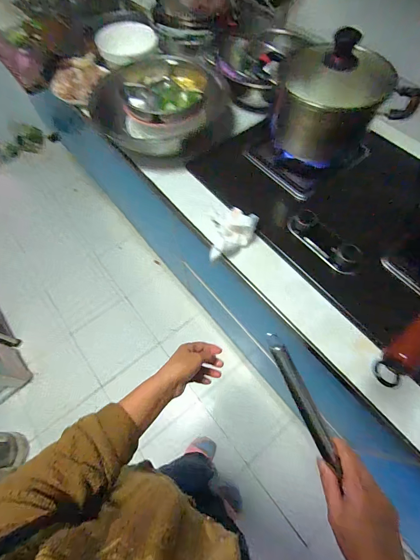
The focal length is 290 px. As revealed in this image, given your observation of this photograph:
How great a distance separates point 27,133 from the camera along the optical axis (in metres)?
1.948

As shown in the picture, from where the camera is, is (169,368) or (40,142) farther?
(40,142)

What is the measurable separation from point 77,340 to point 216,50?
1.275 meters

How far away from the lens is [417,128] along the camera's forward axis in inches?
27.61

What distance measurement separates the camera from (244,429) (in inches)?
45.55

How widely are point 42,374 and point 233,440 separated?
2.901ft

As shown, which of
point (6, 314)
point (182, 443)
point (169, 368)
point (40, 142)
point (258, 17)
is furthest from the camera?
point (40, 142)

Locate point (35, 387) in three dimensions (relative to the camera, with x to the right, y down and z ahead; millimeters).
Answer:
(-782, 485, 1283)

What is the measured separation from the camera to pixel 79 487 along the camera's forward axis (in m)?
0.296

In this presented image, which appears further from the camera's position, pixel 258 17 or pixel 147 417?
pixel 258 17

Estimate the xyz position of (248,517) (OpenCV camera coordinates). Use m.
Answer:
(0.138, 0.849, 1.022)

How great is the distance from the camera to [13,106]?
181.2 centimetres

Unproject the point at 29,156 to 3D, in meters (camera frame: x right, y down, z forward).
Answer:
(-1.257, -0.856, 1.987)

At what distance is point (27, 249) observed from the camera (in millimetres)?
1600

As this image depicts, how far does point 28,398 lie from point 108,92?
1281mm

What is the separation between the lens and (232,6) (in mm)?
783

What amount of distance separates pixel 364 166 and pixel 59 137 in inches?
79.67

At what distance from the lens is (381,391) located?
1.626 ft

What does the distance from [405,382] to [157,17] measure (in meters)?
1.126

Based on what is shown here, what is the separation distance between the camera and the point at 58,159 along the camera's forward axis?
2.017m

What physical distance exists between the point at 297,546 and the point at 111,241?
1.496 m

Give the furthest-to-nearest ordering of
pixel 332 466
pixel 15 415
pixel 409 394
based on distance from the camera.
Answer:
pixel 15 415 → pixel 409 394 → pixel 332 466

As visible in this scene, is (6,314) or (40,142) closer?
(6,314)
